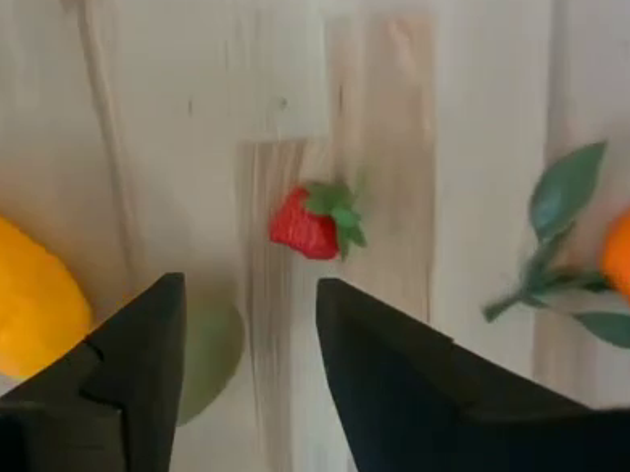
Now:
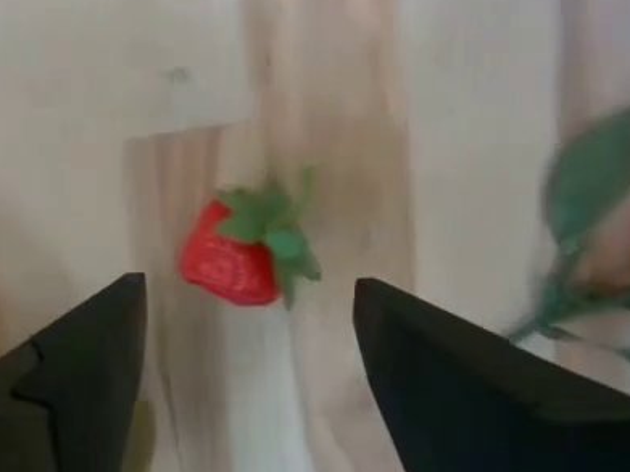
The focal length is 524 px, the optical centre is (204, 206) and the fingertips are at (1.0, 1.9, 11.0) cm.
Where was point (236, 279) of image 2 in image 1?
[308, 240]
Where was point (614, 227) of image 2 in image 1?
[581, 230]
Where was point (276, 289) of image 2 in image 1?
[336, 249]
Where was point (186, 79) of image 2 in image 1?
[284, 106]
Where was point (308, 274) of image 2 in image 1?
[357, 242]
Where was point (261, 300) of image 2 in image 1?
[325, 256]
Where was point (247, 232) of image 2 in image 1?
[319, 209]
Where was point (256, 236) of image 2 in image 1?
[325, 211]
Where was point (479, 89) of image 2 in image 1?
[488, 124]
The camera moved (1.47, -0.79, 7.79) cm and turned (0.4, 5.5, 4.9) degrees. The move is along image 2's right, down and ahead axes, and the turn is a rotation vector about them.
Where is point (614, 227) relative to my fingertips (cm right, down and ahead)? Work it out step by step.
In image 1: (581, 230)
Lens distortion: small
Corrected for the turn = (581, 230) rotated by (-0.4, -5.5, -4.9) degrees = (510, 204)
Disparity in x = 510 - 614 = -104 px
Pixels from centre = 510 - 204 = 306 px
Depth = (focal length · move right - pixels from centre · move ahead) / disparity = (524 · 1.47 - 306 · 7.79) / (-104) = (770.28 - 2383.74) / (-104) = -1613.46 / (-104) = 15.5 cm
Right of the camera ≈ 12.3 cm
Down from the camera ≈ 0.7 cm
Offset = (right, down, depth) - fingertips = (12.3, 0.7, 15.5) - (1.0, 1.9, 11.0) = (11.3, -1.2, 4.5) cm
Between the fingers? no
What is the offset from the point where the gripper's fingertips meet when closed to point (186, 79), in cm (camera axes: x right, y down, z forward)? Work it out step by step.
In image 1: (284, 106)
Lens distortion: small
Corrected for the turn = (284, 106) rotated by (-0.4, -5.5, -4.9) degrees = (225, 106)
Disparity in x = 225 - 186 = 39 px
Pixels from centre = 225 - 204 = 21 px
Depth = (focal length · move right - pixels from centre · move ahead) / disparity = (524 · 1.47 - 21 · 7.79) / 39 = (770.28 - 163.59) / 39 = 606.69 / 39 = 15.6 cm
Right of the camera = (x - centre x) · depth / focal length = (186 - 204) · 15.6 / 524 = -0.5 cm
Down from the camera = (y - centre y) · depth / focal length = (79 - 206) · 15.6 / 524 = -3.8 cm
Offset = (right, down, depth) - fingertips = (-0.5, -3.8, 15.6) - (1.0, 1.9, 11.0) = (-1.5, -5.7, 4.6) cm
Between the fingers? no
